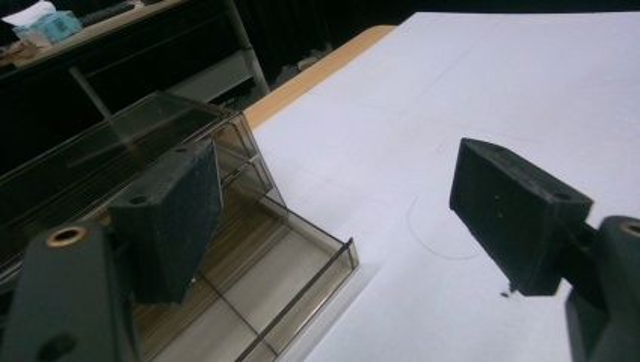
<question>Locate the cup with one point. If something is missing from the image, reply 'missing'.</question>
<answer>missing</answer>
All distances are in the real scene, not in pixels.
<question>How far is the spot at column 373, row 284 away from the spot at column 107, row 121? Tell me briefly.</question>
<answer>Just about 250 mm.</answer>
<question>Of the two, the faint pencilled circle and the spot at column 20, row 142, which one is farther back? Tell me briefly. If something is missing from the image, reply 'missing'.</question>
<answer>The spot at column 20, row 142 is more distant.</answer>
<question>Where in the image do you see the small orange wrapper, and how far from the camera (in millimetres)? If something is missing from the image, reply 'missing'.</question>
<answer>missing</answer>
